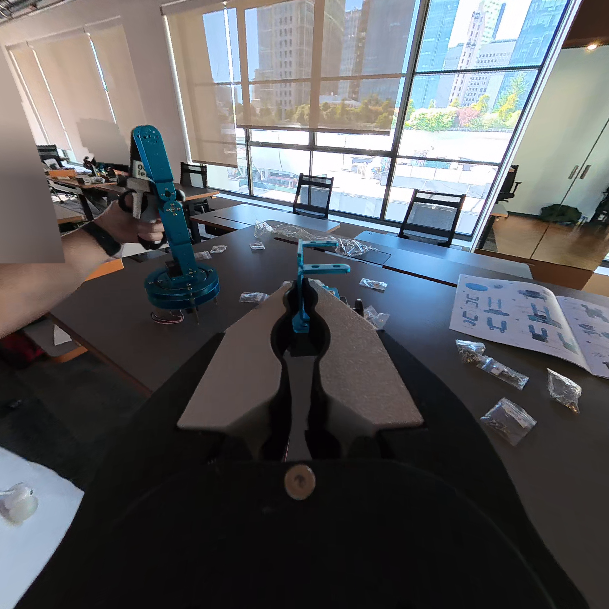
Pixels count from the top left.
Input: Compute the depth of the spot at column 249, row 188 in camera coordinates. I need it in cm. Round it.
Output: About 465 cm from the camera.
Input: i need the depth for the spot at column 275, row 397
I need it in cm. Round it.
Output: It's roughly 7 cm from the lens.
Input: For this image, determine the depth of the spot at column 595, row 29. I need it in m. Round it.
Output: Roughly 1.91 m from the viewpoint.
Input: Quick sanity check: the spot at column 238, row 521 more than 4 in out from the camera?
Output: no
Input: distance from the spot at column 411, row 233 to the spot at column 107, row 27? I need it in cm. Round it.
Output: 606 cm
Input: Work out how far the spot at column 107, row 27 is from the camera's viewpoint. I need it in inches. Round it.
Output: 166 in from the camera.
